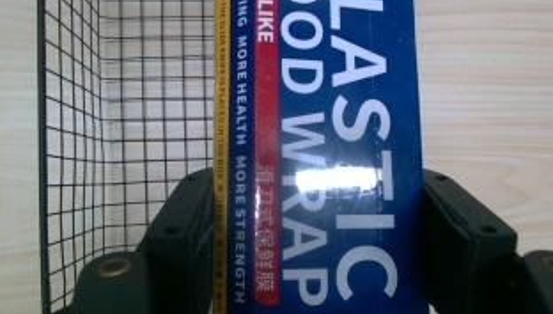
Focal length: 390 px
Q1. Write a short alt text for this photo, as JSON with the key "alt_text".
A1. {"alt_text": "Two black gripper fingers on either side of a blue box of plastic food wrap, beside a black wire basket on a light wood-grain surface"}

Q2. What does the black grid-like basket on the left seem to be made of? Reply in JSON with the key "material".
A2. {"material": "metal wire"}

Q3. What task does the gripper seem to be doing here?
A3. Gripping a box of food wrap

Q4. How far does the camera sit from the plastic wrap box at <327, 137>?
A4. Approx. 8.6 cm.

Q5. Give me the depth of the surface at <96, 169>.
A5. Approx. 23.8 cm.

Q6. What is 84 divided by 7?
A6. 12

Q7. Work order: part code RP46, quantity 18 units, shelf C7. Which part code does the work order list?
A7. RP46

